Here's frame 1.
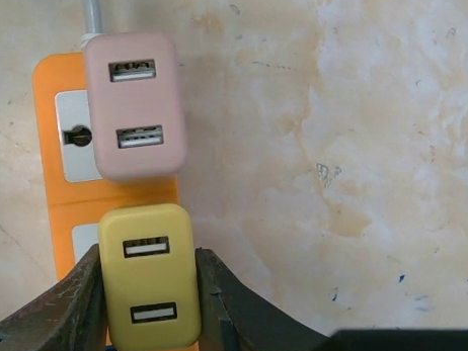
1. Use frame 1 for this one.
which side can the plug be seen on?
Left
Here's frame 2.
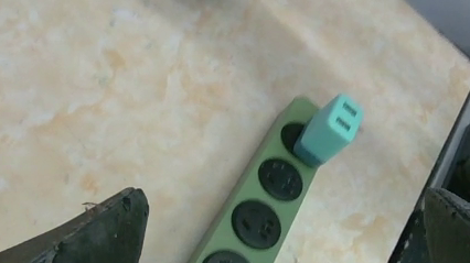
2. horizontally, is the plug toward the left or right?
Right
